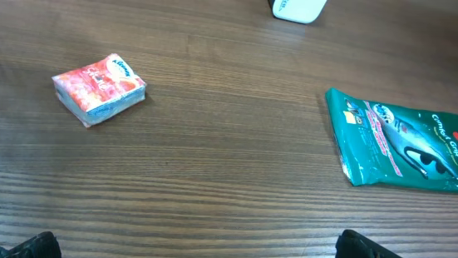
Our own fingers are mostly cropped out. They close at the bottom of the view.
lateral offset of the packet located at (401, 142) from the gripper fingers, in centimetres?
26.5 cm right.

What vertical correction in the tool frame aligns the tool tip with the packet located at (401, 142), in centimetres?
7.3 cm down.

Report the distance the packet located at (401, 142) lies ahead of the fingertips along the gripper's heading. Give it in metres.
0.249 m.

